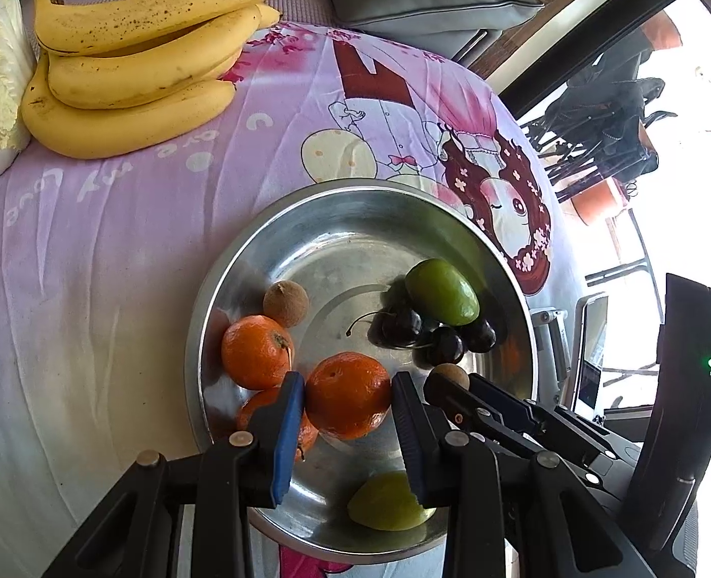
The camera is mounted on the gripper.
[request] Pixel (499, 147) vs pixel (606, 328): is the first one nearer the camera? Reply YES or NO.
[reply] NO.
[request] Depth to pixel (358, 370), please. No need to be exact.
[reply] About 11 cm.
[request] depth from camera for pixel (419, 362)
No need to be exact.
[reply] About 20 cm.
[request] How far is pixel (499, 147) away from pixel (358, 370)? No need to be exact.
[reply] About 32 cm.
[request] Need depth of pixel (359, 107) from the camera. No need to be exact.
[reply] About 24 cm.
